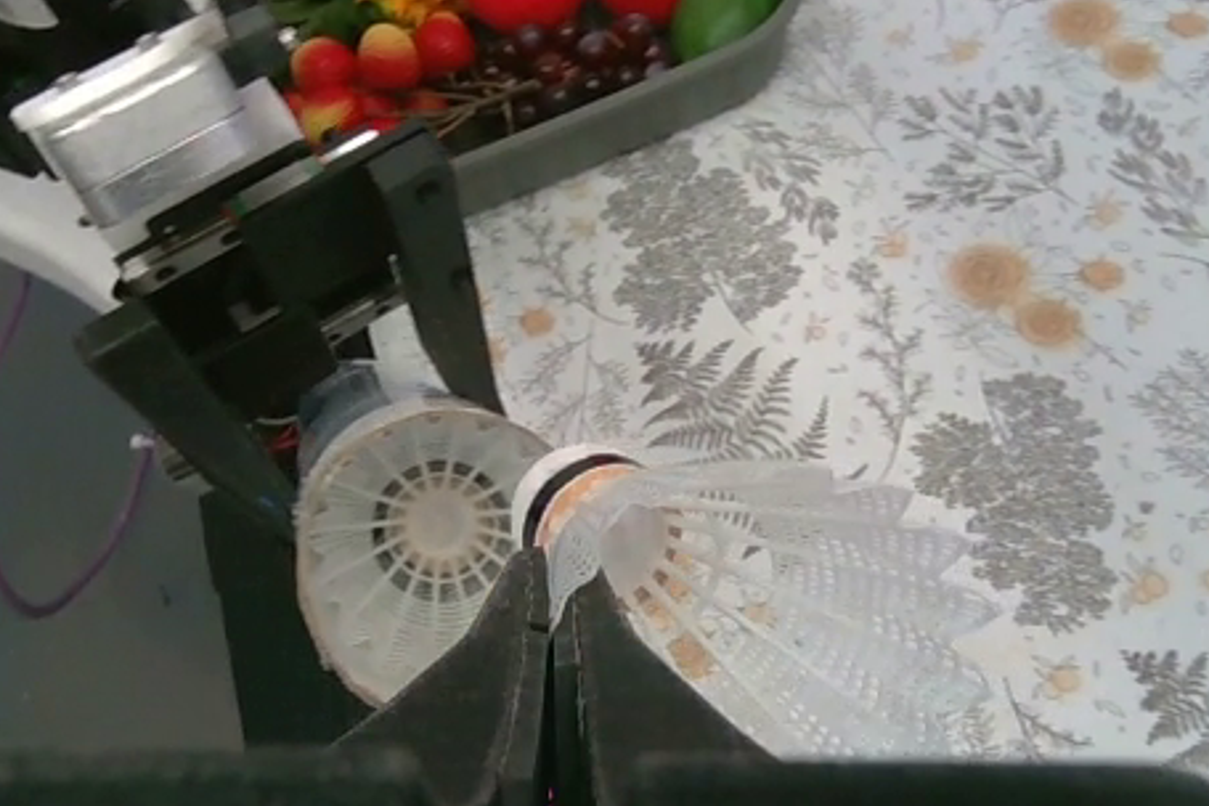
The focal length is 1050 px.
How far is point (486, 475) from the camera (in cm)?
24.2
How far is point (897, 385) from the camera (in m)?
0.538
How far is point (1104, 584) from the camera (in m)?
0.472
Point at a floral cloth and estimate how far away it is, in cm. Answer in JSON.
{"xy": [1045, 253], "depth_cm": 54.7}
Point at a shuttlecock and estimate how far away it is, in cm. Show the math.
Pixel: (401, 520)
Edge pixels: (337, 671), (440, 392)
Apparent size = √((440 − 337)² + (671 − 392)²) = 297 px
True size ≈ 6.5 cm
Distance = focal length × true size ÷ apparent size = 1050 × 6.5 ÷ 297 = 23.0 cm
